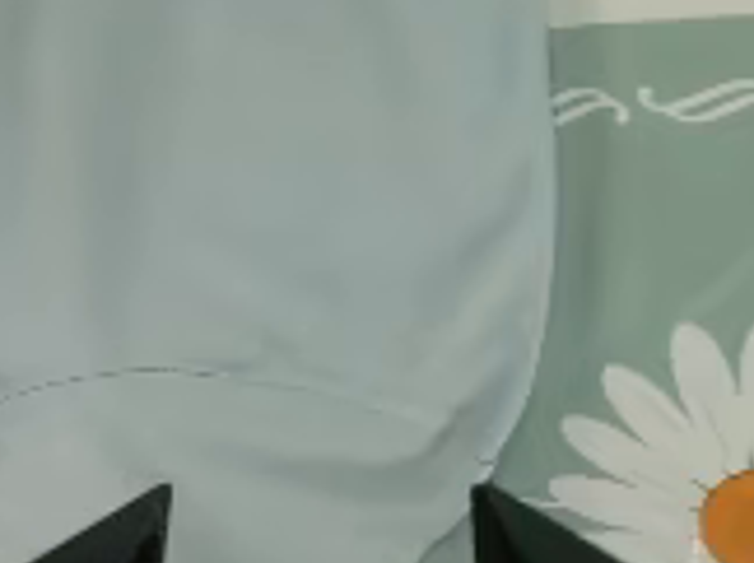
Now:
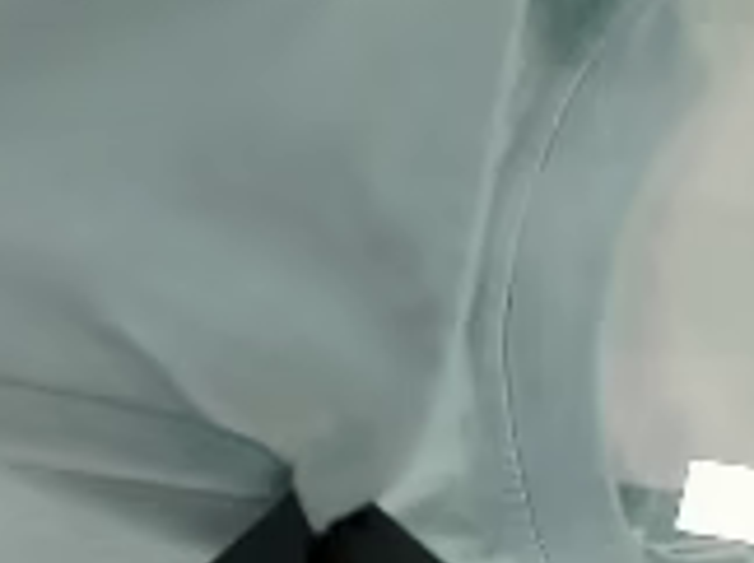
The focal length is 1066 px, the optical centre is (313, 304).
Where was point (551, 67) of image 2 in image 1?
out of view
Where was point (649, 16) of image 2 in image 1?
out of view
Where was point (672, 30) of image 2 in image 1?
out of view
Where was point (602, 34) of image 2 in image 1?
out of view
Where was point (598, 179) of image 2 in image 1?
out of view
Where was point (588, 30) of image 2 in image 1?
out of view
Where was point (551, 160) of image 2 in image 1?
out of view
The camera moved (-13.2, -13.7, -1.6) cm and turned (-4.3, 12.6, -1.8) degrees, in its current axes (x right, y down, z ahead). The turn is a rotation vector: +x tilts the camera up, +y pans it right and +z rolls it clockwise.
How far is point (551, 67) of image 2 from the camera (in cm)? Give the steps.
Match in image 1: out of view, so can't triangulate
Depth by eye ≈ 24.5 cm
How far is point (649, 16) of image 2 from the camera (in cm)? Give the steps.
Match in image 1: out of view, so can't triangulate
Depth by eye ≈ 23.5 cm
